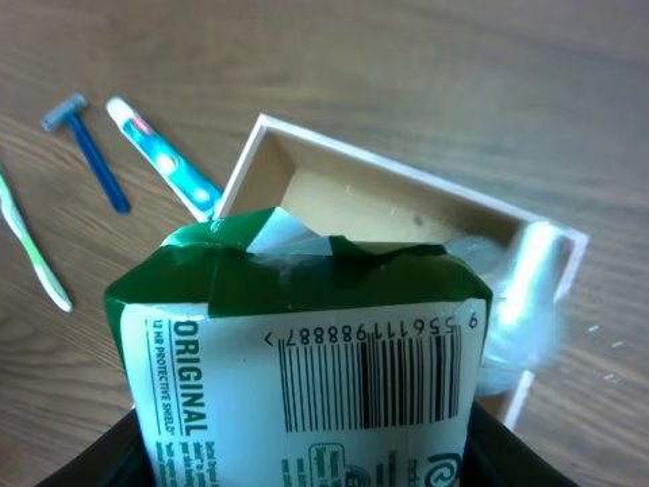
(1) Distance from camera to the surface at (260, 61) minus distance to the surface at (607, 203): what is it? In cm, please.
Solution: 5.0 centimeters
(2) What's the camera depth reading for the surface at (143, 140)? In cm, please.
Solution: 35.3 centimeters
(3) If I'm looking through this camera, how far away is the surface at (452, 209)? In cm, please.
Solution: 27.4 centimeters
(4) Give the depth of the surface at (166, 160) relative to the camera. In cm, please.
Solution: 35.0 centimeters
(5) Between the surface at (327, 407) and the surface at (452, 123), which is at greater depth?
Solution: the surface at (452, 123)
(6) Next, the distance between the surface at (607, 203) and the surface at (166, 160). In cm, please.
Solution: 33.4 centimeters
